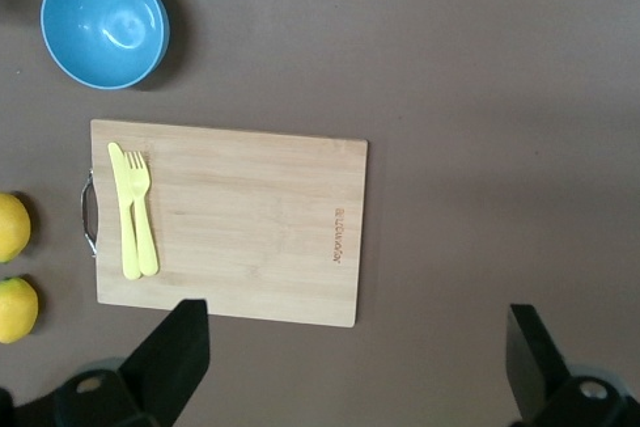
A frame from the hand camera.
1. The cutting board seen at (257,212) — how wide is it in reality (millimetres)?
Roughly 324mm.
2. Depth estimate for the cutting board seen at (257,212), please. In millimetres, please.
614mm from the camera.
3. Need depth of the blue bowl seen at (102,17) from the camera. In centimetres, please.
About 57.3cm from the camera.
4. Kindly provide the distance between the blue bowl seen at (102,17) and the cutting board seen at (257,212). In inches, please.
About 11.2in apart.
